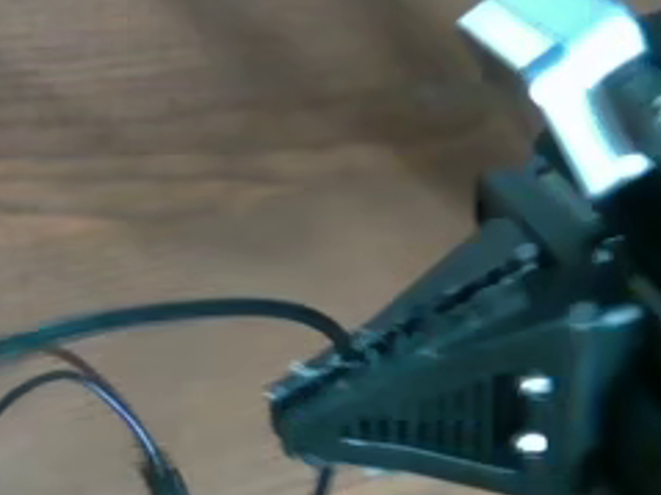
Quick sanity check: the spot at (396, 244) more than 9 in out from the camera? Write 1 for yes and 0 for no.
1
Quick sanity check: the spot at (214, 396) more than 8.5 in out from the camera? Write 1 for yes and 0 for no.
1
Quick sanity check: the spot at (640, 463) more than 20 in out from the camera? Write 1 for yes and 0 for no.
0
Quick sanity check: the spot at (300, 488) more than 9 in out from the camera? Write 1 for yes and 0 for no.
1
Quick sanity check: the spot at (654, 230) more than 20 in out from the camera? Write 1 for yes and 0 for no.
0
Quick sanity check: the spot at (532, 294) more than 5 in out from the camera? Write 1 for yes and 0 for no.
1
